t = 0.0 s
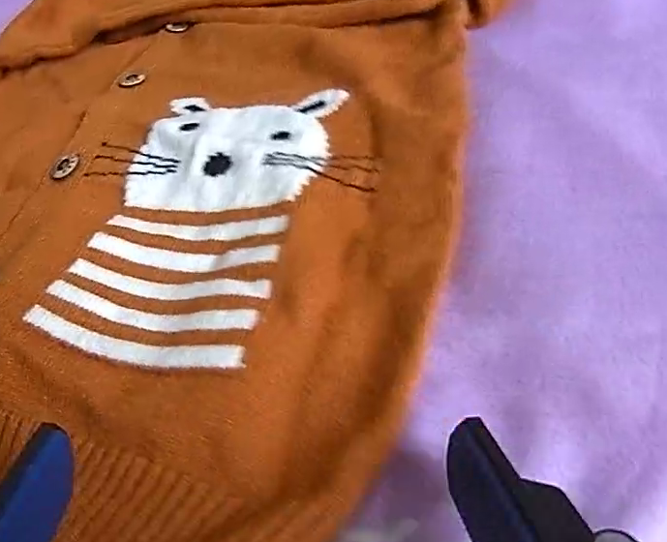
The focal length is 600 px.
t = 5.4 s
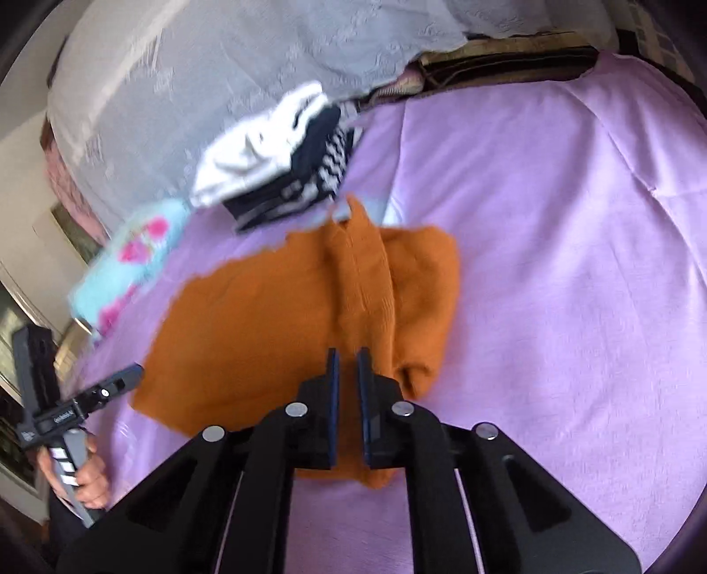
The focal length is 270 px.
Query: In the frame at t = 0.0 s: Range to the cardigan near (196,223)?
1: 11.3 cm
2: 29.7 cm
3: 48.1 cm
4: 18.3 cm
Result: 4: 18.3 cm
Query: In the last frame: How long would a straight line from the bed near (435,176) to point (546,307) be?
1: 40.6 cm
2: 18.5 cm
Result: 2: 18.5 cm
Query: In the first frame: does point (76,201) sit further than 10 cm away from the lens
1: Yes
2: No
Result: 1: Yes
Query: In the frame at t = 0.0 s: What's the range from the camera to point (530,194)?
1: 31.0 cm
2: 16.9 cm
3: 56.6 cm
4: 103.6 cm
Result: 2: 16.9 cm
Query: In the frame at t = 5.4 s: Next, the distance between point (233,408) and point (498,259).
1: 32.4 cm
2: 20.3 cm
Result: 2: 20.3 cm
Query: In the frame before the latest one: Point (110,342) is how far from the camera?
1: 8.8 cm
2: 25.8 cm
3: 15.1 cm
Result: 3: 15.1 cm
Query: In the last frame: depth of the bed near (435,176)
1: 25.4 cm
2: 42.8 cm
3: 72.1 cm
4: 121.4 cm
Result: 1: 25.4 cm
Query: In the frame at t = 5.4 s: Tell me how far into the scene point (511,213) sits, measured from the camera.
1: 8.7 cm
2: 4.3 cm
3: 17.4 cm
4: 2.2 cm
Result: 3: 17.4 cm
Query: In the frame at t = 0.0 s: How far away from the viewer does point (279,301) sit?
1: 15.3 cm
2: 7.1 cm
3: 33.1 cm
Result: 1: 15.3 cm
